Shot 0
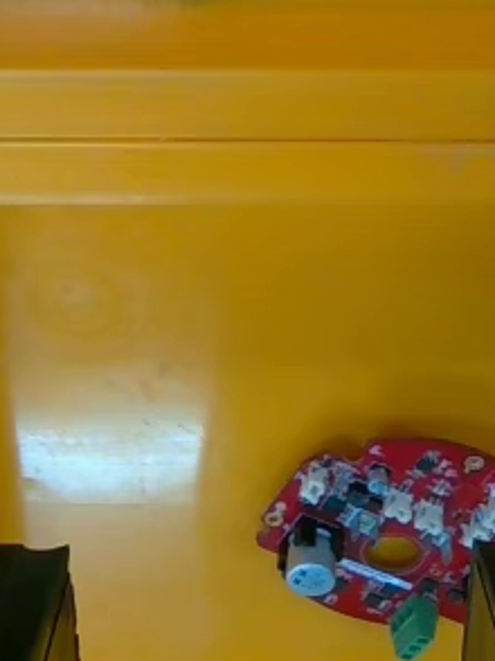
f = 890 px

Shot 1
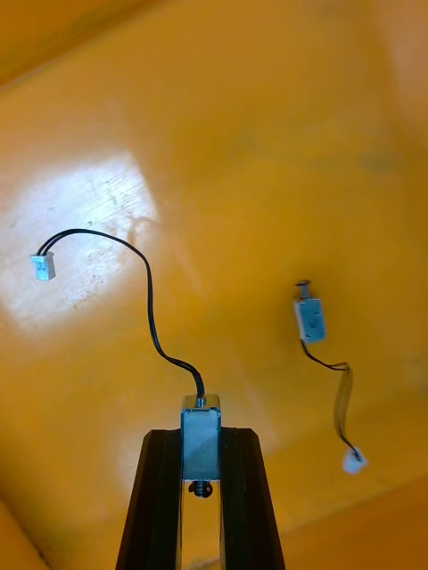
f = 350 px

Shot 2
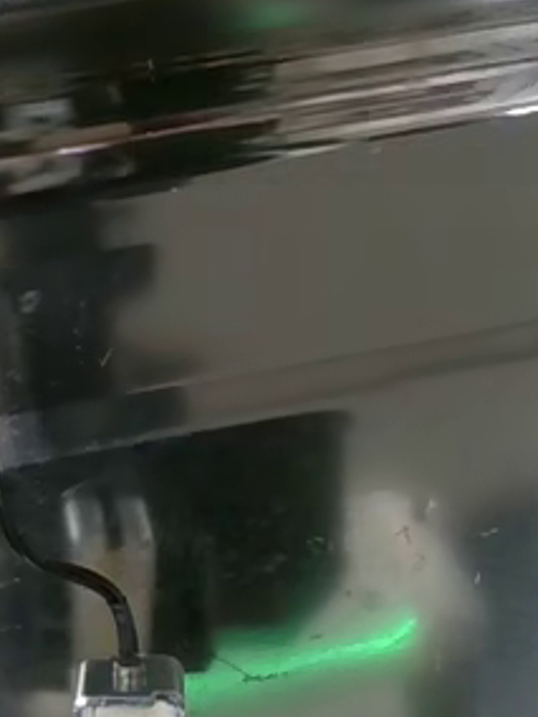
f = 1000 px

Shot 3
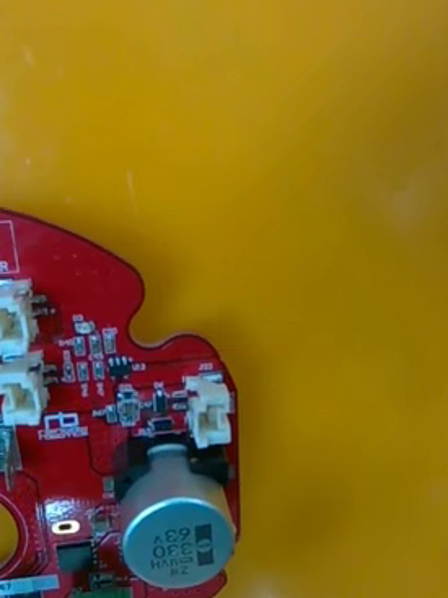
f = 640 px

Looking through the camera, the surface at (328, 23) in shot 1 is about 148 mm away.
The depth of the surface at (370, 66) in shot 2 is 102 mm.
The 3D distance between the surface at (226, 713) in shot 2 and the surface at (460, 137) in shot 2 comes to 75 mm.
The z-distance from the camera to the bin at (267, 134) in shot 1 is 157 mm.
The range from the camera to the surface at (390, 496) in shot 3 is 118 mm.
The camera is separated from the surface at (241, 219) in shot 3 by 103 mm.
